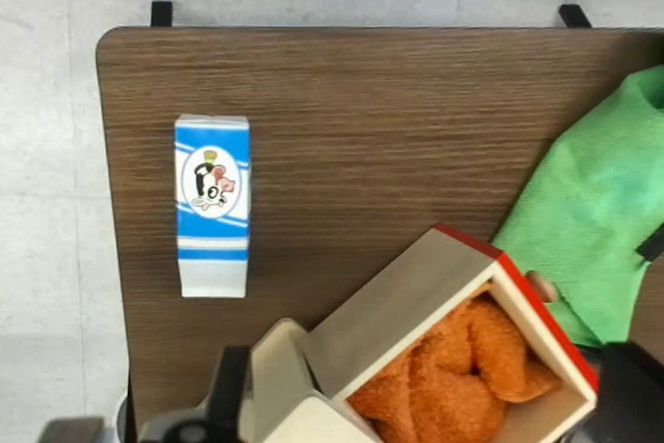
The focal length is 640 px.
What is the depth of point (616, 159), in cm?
37.5
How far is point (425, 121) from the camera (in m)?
0.379
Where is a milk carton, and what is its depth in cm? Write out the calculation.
Pixel: (211, 182)
Endpoints: (212, 116), (212, 297)
Size in pixels = 297 - 116 = 181 px
True size ≈ 9.9 cm
Distance = focal length * true size / size in pixels = 640 * 9.9 / 181 = 35.0 cm
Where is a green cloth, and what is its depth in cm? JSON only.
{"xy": [634, 165], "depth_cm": 37.4}
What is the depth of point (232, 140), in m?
0.327
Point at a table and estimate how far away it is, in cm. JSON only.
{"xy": [373, 147], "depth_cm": 38.0}
